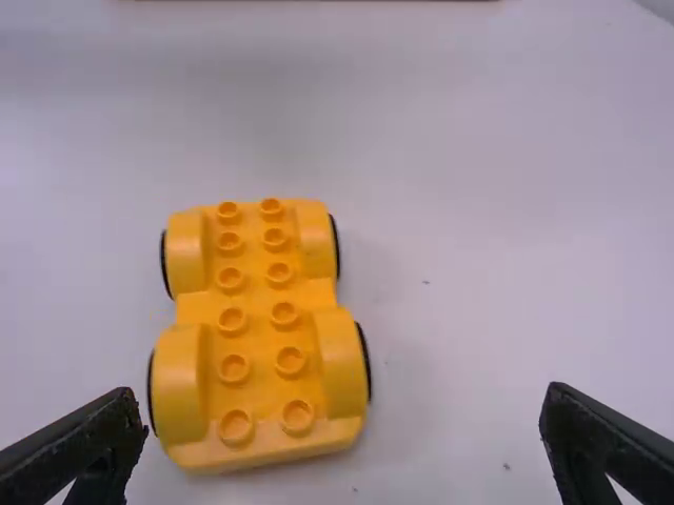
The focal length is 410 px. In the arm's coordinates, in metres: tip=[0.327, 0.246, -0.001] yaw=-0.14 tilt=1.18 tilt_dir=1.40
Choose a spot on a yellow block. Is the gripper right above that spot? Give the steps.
Yellow block: at (258, 379)
Spot straight below the gripper: (335, 435)
Error right in the picture ≈ -0.022 m
Error up in the picture ≈ 0.014 m
Picture right, in the arm's axes = (cos(yaw), sin(yaw)) = (cos(-0.14), sin(-0.14)) = (0.990, -0.140)
Picture up, in the arm's axes = (-sin(yaw), cos(yaw)) = (0.140, 0.990)
Move = error right · picture right + error up · picture up = -0.022 · (0.990, -0.140) + 0.014 · (0.140, 0.990) = (-0.020, 0.017) m
Target = tip + move = (0.327, 0.246) + (-0.020, 0.017) = (0.307, 0.263) m
Distance to move = √((-0.020)² + 0.017²) = 0.026 m
Lined up (within 0.02 m)? 0.026 ≥ 0.02, so no
